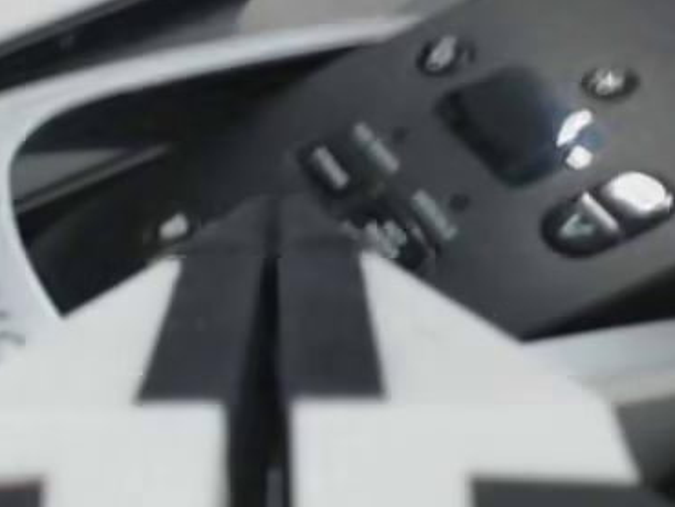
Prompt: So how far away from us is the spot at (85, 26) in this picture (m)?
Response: Roughly 0.752 m.

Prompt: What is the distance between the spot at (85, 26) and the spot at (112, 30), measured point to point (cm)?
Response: Roughly 1.9 cm.

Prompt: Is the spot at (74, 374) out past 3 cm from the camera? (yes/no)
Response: Yes.

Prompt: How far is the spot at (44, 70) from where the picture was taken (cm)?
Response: Roughly 74.8 cm.

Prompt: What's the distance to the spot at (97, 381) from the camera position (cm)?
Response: Roughly 7.5 cm.

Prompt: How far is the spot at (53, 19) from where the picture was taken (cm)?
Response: Roughly 75.3 cm.

